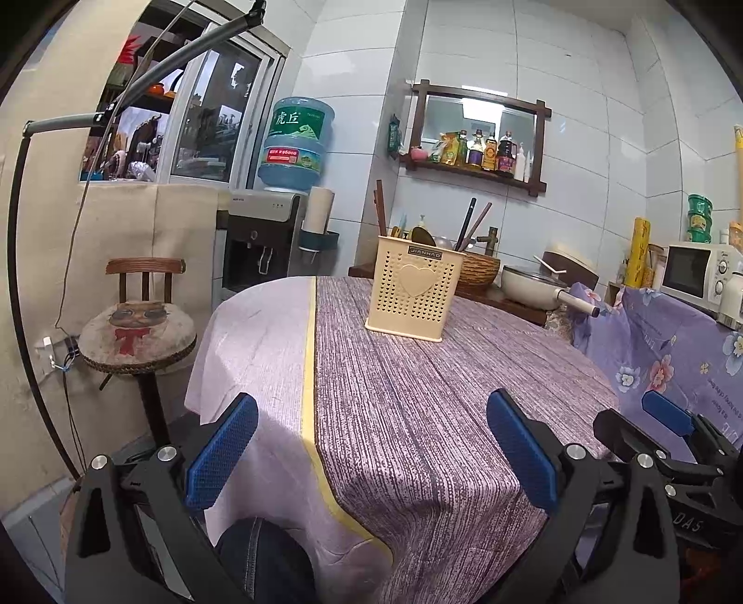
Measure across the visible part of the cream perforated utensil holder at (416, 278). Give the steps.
Actual size ≈ 13.0 cm
Edge pixels: (373, 282), (453, 296)
Size in pixels = sqrt((453 - 373)^2 + (296 - 282)^2) = 81 px
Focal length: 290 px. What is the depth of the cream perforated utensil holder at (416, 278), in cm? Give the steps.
Distance from the camera = focal length * actual size / size in pixels = 290 * 13.0 / 81 = 46.5 cm
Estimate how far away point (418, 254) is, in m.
0.427
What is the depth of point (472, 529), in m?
0.181
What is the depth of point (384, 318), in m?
0.465
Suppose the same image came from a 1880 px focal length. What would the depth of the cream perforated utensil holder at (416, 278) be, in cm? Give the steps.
Distance from the camera = focal length * actual size / size in pixels = 1880 * 13.0 / 81 = 301.7 cm
